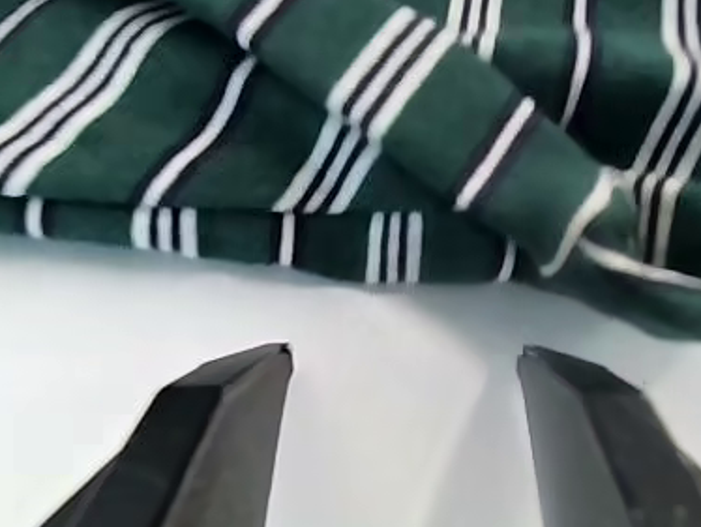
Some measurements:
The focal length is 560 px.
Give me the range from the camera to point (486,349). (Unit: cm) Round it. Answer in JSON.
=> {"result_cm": 11}
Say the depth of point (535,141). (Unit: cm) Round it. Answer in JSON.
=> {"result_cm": 10}
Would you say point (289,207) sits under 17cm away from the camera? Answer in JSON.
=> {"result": true}
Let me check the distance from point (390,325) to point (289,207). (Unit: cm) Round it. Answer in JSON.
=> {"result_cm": 3}
